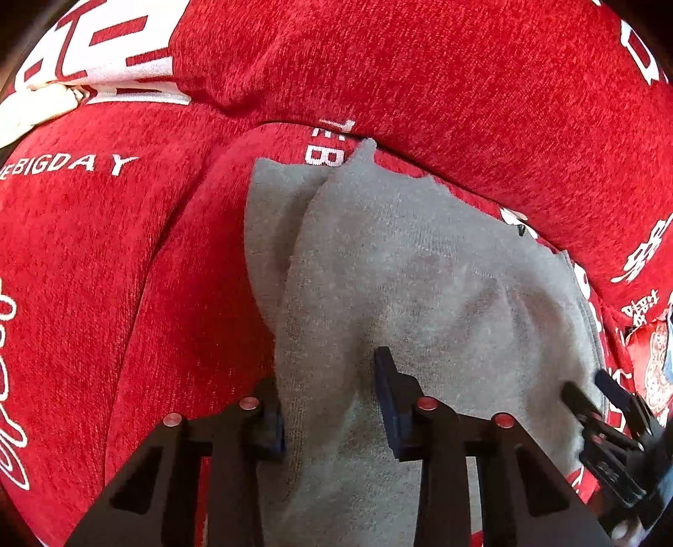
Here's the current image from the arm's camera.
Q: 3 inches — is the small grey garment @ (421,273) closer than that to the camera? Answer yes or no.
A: No
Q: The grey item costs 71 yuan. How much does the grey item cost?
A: It costs 71 yuan.
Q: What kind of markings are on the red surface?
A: It has white lettering and characters printed on it.
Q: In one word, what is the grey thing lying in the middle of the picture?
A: Cloth
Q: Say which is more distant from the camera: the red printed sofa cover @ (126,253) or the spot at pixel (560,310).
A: Comparing the red printed sofa cover @ (126,253) with the spot at pixel (560,310), the object at greater depth is the spot at pixel (560,310).
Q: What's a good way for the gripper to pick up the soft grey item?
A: Pinch a fold and lift gently
